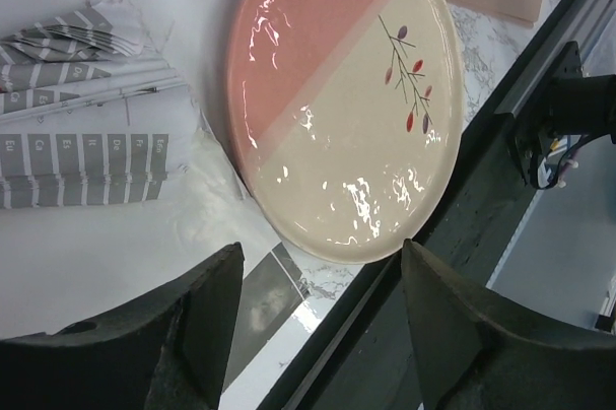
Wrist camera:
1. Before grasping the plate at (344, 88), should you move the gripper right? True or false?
True
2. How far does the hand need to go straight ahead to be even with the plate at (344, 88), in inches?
5 inches
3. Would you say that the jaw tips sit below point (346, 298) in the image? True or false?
False
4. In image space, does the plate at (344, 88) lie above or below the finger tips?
Above
